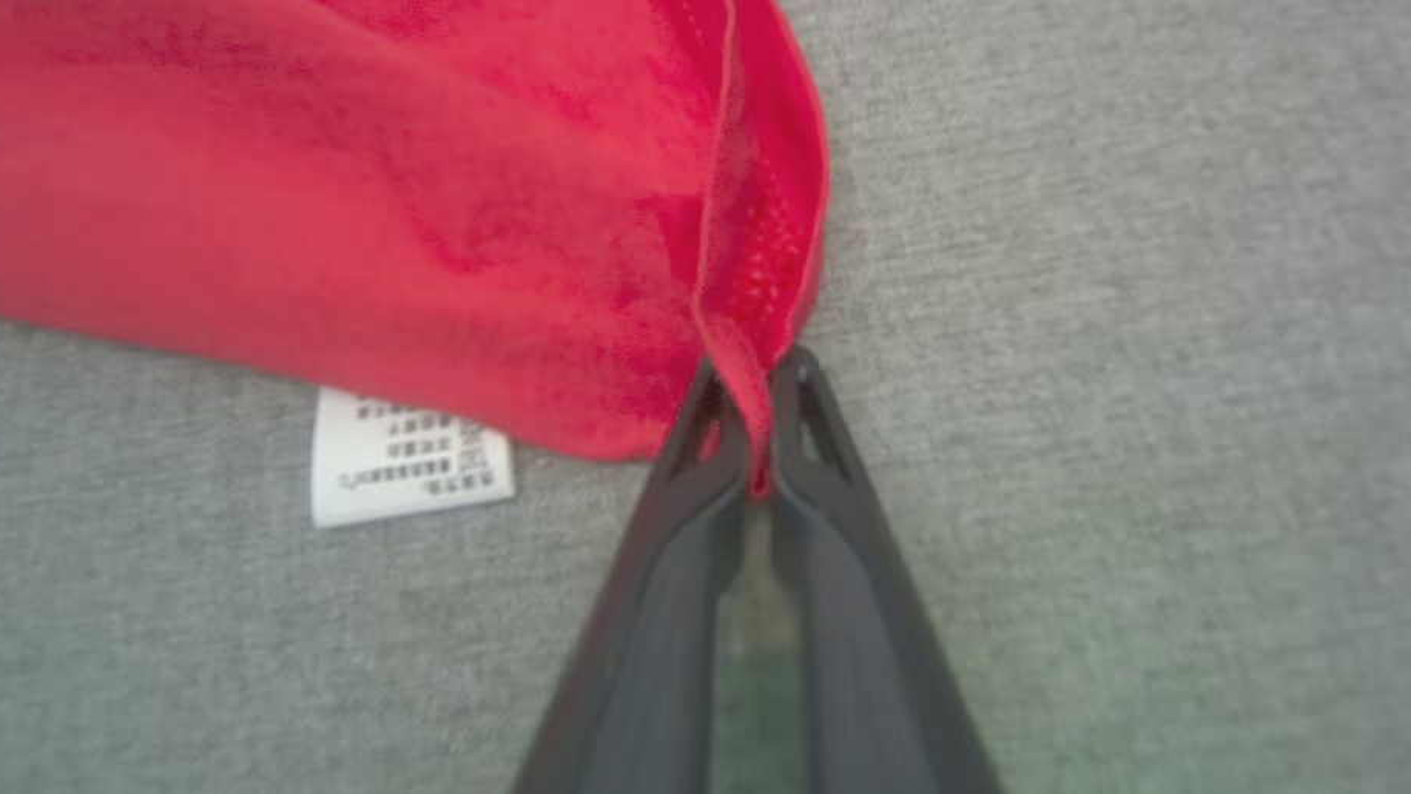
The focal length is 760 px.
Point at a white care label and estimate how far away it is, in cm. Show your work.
Position in the image: (414, 477)
Edge pixels: (310, 459), (512, 459)
Apparent size = 512 - 310 = 202 px
Physical size ~ 2.7 cm
Depth = focal length * physical size / apparent size = 760 * 2.7 / 202 = 10.2 cm
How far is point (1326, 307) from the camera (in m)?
0.094
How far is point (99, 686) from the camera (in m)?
0.091
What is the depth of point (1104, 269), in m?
0.098
